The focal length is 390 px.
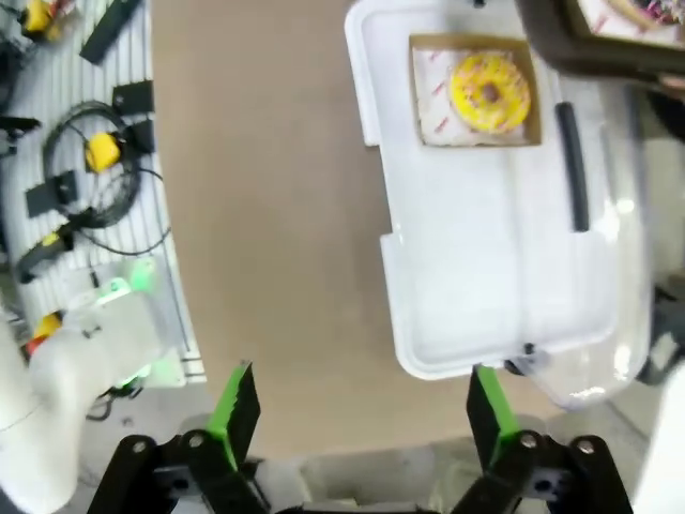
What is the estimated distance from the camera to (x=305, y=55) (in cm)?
41.0

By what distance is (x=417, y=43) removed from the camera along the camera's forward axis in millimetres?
379

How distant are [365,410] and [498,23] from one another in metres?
0.515

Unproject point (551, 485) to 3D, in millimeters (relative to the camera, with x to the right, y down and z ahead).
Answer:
(59, 62, 86)

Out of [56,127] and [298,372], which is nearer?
[298,372]

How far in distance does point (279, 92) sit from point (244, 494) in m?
0.429

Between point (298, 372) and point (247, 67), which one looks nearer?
point (247, 67)

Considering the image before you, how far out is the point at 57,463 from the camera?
0.308 meters

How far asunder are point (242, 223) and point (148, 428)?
37.87 inches

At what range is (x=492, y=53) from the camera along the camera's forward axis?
0.374 meters

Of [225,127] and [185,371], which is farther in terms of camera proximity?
[185,371]

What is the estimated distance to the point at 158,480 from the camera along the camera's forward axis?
0.307 ft

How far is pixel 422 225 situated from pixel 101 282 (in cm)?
55.6

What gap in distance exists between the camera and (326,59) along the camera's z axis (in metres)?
0.410

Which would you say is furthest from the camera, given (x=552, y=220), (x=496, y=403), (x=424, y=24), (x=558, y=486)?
(x=552, y=220)

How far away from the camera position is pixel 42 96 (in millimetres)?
564

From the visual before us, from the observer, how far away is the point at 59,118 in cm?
57.0

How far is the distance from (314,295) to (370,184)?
0.146 metres

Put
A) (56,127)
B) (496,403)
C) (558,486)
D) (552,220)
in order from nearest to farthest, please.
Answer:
(558,486), (496,403), (552,220), (56,127)

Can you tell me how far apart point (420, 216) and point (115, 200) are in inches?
20.19

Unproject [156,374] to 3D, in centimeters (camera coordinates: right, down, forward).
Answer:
(-34.5, 20.0, 64.3)

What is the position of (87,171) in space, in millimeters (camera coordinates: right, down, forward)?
(-463, -170, 581)

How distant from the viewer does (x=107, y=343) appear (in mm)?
482
